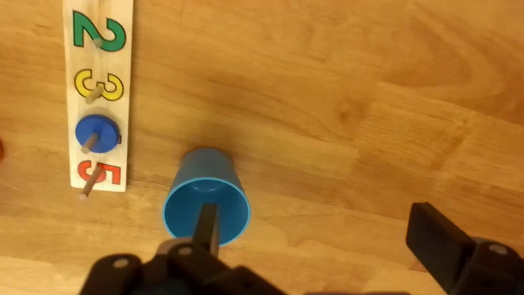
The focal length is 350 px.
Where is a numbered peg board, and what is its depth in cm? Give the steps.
Position in the image: (96, 18)
Endpoints: (67, 95), (129, 95)
Apparent size = 129 - 67 = 62 px
True size: about 5.5 cm
Depth = focal length * true size / apparent size = 350 * 5.5 / 62 = 31.0 cm
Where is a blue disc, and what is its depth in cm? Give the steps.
Position in the image: (96, 123)
Endpoints: (75, 133), (119, 133)
Apparent size = 119 - 75 = 44 px
True size: about 3.9 cm
Depth = focal length * true size / apparent size = 350 * 3.9 / 44 = 31.0 cm
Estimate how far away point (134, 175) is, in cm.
37.8
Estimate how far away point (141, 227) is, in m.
0.41
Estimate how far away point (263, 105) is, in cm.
35.5
